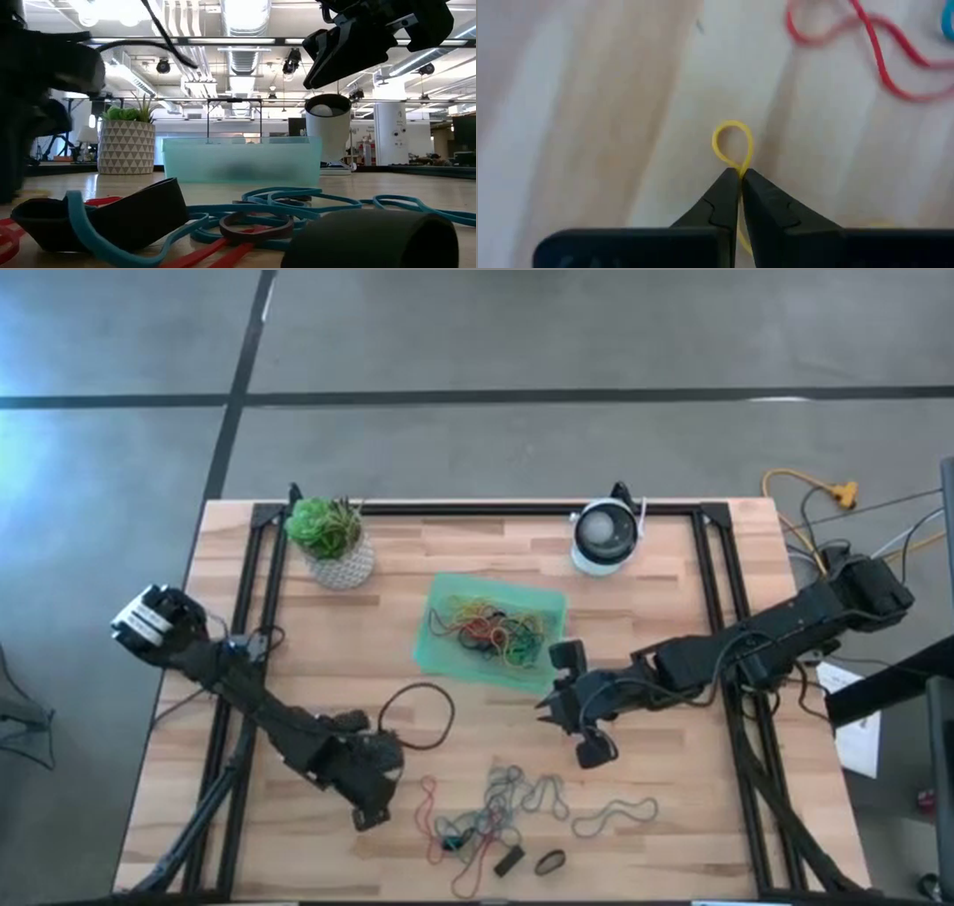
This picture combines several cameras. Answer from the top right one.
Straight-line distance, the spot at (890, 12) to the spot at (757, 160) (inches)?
My estimate is 3.5 in.
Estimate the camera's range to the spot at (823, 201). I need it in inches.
Maybe 4.4 in.
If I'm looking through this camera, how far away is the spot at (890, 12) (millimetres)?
Its depth is about 107 mm.
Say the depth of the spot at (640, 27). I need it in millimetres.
Roughly 97 mm from the viewpoint.
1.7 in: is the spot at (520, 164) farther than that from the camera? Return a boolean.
True
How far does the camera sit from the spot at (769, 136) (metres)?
I'd estimate 0.107 m.
